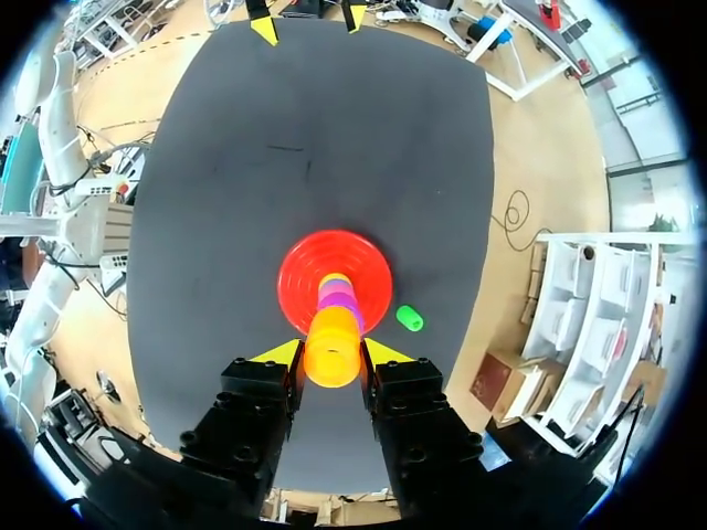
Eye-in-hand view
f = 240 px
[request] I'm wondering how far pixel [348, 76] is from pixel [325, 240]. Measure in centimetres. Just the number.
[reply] 30.4
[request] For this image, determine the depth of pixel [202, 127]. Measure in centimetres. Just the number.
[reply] 32.6
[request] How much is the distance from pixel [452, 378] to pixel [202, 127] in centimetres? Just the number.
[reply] 164.2
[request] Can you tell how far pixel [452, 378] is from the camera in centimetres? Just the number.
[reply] 121.0
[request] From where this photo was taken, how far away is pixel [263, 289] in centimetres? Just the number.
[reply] 35.3
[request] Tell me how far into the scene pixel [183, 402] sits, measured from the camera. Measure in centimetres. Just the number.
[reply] 37.0
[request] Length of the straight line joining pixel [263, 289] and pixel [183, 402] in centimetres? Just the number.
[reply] 37.1
